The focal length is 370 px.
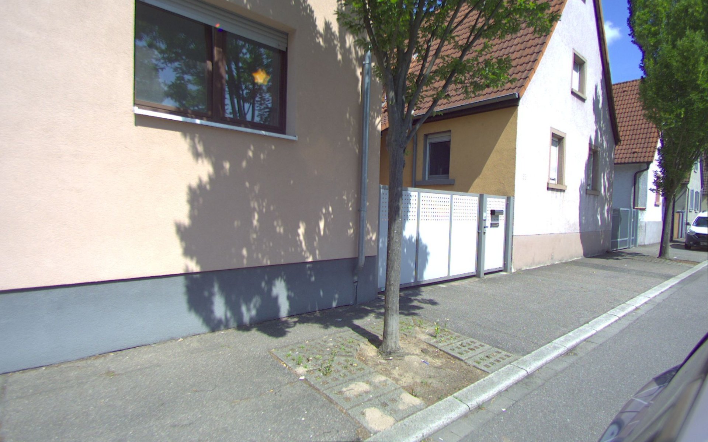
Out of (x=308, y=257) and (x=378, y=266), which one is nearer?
(x=308, y=257)

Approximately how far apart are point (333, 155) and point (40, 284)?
3.34m

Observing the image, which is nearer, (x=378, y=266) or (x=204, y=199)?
(x=204, y=199)

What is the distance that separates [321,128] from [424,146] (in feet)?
21.4

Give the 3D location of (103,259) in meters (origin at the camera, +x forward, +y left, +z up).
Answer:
(3.30, 2.22, -0.37)

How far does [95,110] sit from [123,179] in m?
0.61

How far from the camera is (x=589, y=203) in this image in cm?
1197

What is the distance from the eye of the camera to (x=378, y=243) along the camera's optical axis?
579cm

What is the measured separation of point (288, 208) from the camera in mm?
4558

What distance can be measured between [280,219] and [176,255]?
125 centimetres

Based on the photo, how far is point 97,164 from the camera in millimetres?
3264

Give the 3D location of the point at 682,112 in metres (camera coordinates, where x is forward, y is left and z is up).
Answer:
(9.79, -8.91, 2.69)

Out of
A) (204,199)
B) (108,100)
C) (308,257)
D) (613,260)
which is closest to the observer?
(108,100)

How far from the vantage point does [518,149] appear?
8734mm

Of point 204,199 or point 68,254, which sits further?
point 204,199

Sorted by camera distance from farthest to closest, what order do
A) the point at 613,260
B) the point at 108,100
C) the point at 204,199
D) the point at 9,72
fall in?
the point at 613,260 → the point at 204,199 → the point at 108,100 → the point at 9,72

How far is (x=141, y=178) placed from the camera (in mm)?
3499

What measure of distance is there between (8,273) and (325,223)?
315cm

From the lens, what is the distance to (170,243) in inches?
145

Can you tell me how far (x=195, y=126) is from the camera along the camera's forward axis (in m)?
3.80

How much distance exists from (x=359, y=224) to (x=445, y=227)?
2.45 m

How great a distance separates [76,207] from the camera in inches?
124

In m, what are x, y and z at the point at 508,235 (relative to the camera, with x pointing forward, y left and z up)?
(8.68, -3.77, -0.44)
